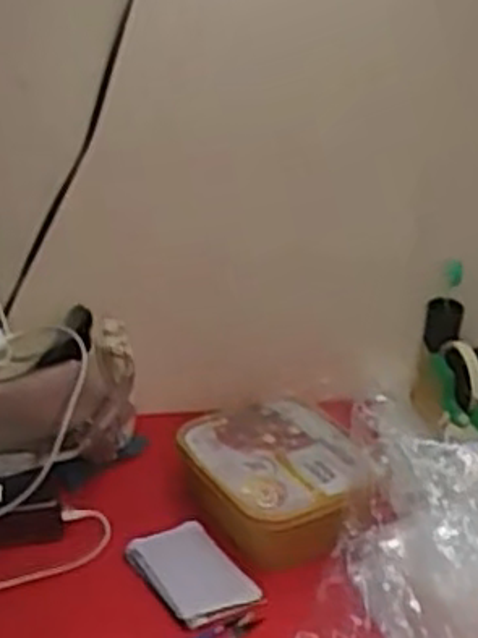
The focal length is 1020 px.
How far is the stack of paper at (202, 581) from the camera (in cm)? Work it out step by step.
Endpoints: (126, 546), (262, 599)
Actual span ≈ 14.1 cm
Span in pixels = √((262 - 126)² + (599 - 546)²) = 146 px
Distance = focal length · actual span / span in pixels = 1020 · 14.1 / 146 = 98.5 cm
